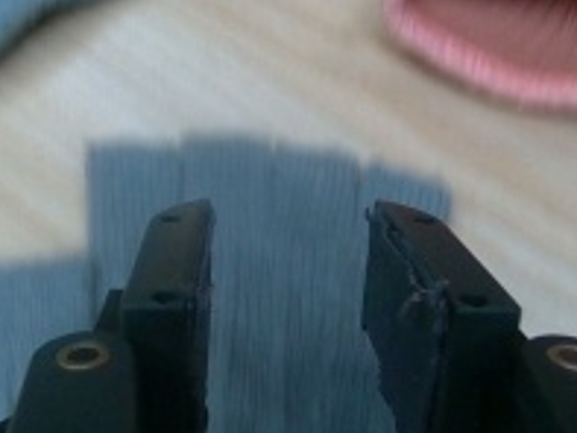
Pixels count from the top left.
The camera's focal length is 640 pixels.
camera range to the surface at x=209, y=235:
9.4 cm
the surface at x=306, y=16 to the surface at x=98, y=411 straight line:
16.6 cm
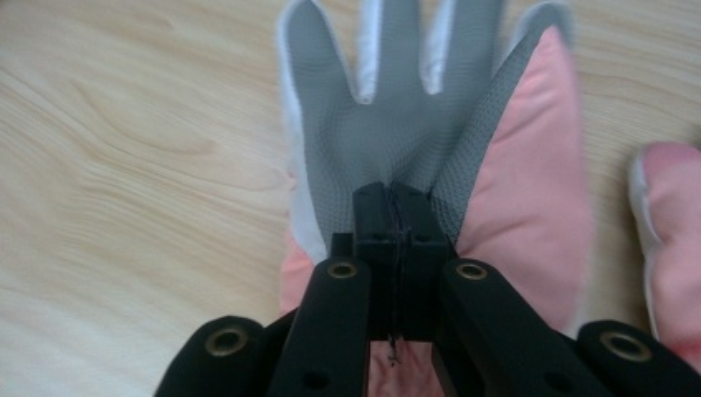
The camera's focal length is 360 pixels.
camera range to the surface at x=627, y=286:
14.1 cm
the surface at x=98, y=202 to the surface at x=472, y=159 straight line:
17.0 cm
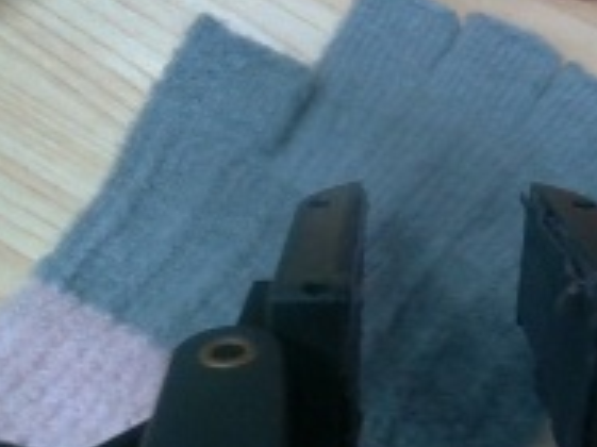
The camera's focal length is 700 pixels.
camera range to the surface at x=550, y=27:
15.9 cm
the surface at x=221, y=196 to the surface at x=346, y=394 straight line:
6.4 cm
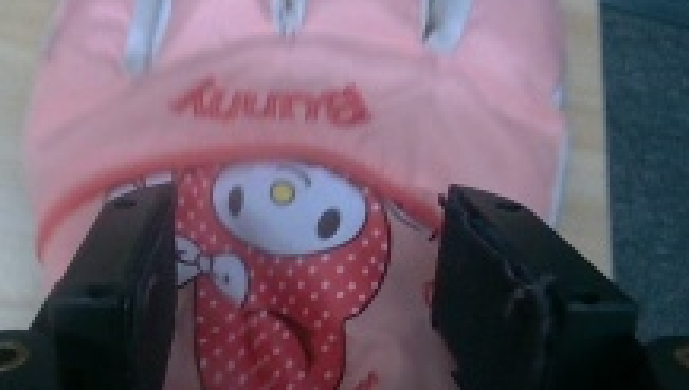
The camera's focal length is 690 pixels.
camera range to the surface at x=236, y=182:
9.7 cm
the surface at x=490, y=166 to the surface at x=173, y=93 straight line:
4.9 cm
